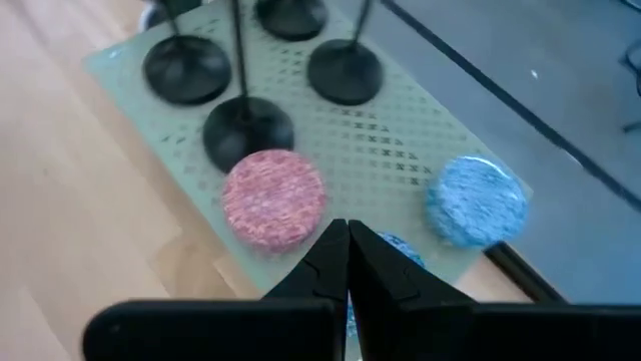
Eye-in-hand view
In this picture, how far from the camera is the candle stick holders at (245, 126) in cm? Reply in plain English.
23.0 centimetres from the camera.
At what distance from the camera does point (610, 206) appear in cm? Reply in plain English.
The camera is 142.6 centimetres from point (610, 206).
Tell me the distance between the camera and point (541, 290). [cm] Reply in plain English.
Looks like 35.8 centimetres.
i need the depth for point (575, 258)
[cm] Reply in plain English.
Around 130.4 centimetres.
Okay, point (110, 284) versus point (31, 105): which one's closer to the camera? Reply in plain English.
Point (110, 284) is the nearer one.
